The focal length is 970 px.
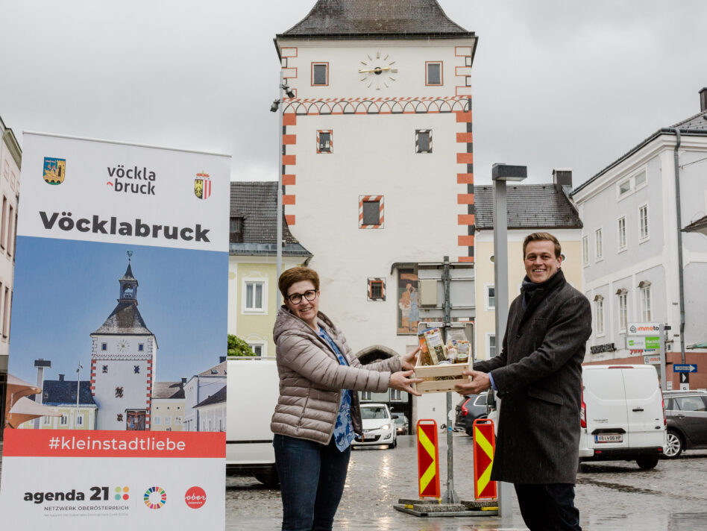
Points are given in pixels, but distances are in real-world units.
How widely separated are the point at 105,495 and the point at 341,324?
111 ft

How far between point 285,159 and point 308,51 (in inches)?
187

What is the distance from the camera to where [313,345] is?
5.18 metres

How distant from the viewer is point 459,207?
3978cm

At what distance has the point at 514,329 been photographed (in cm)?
535

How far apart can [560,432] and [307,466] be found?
4.35 ft

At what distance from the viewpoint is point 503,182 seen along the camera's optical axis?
10766 millimetres

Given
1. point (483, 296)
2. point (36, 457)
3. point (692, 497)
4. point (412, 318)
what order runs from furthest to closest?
point (483, 296) > point (412, 318) > point (692, 497) > point (36, 457)

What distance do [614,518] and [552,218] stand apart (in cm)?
4346

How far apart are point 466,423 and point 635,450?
15.6m

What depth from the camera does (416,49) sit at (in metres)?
40.8

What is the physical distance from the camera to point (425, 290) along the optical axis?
1367cm

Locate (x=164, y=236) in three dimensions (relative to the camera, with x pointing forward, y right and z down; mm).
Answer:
(5770, -1126, -175)

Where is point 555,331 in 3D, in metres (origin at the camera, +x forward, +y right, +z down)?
(4.99, 1.04, 0.34)

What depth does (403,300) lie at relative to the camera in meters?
39.7

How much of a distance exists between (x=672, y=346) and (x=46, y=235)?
34867 mm

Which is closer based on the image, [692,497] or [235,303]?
[692,497]

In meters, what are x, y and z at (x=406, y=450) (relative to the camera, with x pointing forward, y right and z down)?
(27.39, 1.49, 5.22)

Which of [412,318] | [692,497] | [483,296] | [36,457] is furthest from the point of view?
[483,296]

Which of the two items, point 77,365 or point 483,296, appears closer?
point 77,365

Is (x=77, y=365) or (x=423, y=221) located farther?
(x=423, y=221)

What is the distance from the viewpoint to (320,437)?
5.08m

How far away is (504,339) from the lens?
5.69 metres
